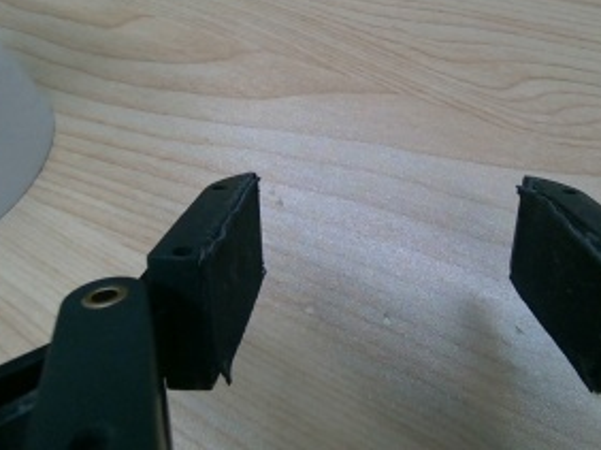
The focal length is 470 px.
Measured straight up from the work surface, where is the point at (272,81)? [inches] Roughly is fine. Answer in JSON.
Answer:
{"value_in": 0}
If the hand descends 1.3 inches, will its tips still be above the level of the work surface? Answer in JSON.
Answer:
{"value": false}
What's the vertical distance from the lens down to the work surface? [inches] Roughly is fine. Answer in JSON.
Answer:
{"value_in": 5}
